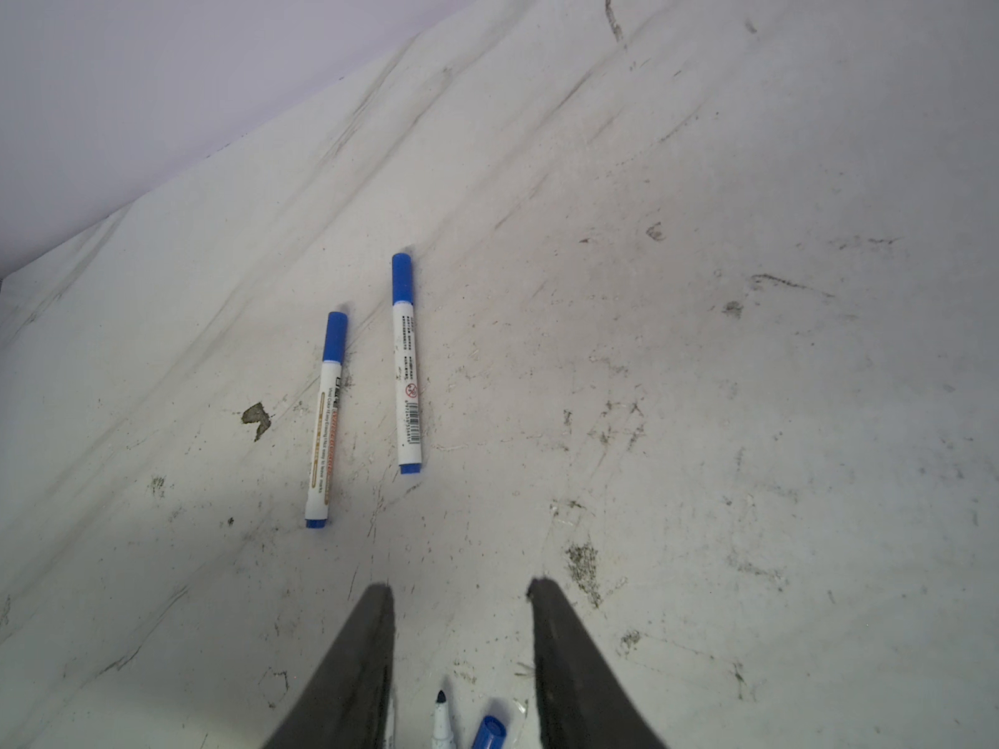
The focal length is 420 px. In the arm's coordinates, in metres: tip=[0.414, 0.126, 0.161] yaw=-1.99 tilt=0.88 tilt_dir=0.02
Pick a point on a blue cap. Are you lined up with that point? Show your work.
Blue cap: pixel (336, 321)
Going straight down, the gripper lands at: (576, 546)
Offset right in the picture ≈ -0.152 m
Offset up in the picture ≈ 0.137 m
Picture right, in the arm's axes = (cos(yaw), sin(yaw)) = (cos(-1.99), sin(-1.99)) = (-0.407, -0.913)
Picture up, in the arm's axes = (-sin(yaw), cos(yaw)) = (0.913, -0.407)
Move = offset right × picture right + offset up × picture up = -0.152 × (-0.407, -0.913) + 0.137 × (0.913, -0.407) = (0.187, 0.083) m
Goal = tip + move = (0.414, 0.126) + (0.187, 0.083) = (0.601, 0.209) m
Length of the move = √(0.187² + 0.083²) = 0.205 m
Lined up (within 0.02 m)? 0.205 ≥ 0.02, so no
